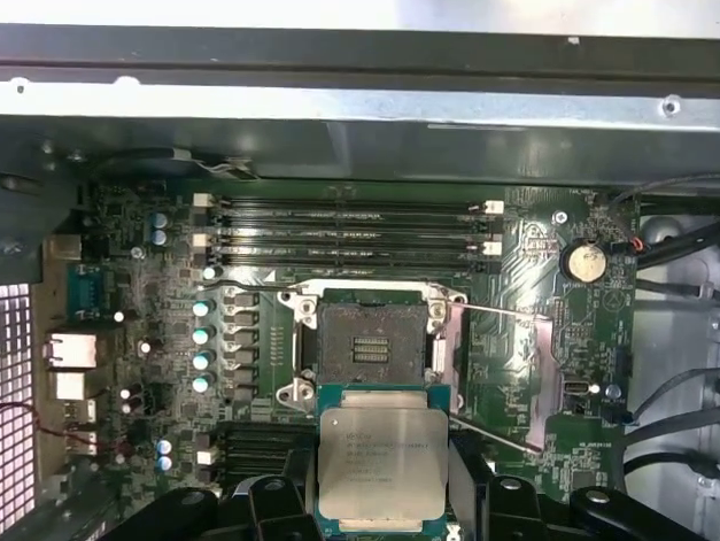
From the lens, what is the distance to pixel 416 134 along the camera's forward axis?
5.83 inches

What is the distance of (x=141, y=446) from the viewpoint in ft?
0.83

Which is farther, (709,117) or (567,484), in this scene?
(567,484)

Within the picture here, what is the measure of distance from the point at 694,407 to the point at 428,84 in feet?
0.91

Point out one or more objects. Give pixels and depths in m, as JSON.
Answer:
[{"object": "cpu", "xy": [381, 458], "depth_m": 0.152}, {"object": "open socket", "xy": [366, 344], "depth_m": 0.249}]

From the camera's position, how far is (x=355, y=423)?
0.15 metres

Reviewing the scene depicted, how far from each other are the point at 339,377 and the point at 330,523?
3.96 inches

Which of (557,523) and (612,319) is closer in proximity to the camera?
(557,523)

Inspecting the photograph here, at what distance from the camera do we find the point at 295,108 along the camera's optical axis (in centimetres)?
9.7

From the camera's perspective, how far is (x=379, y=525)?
154mm

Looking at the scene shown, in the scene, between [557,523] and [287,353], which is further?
[287,353]

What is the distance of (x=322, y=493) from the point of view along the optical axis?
15.1 centimetres

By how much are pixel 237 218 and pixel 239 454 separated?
131 mm

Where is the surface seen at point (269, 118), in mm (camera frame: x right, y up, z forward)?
(-20, 33, 98)

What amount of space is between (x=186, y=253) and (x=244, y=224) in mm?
36

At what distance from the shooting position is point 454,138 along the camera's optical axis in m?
0.15

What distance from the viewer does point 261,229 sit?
24.7 cm

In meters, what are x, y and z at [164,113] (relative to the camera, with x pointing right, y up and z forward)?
(-0.042, 0.034, 0.097)
